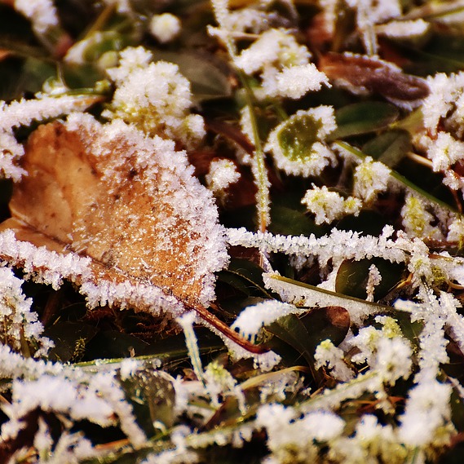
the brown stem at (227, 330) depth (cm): 11.6
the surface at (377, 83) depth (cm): 14.5
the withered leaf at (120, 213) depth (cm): 13.0
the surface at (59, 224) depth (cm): 13.1
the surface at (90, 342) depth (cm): 12.4
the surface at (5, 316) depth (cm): 11.9
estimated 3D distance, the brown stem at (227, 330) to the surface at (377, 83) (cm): 5.8
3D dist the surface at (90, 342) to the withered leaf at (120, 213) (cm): 2.2
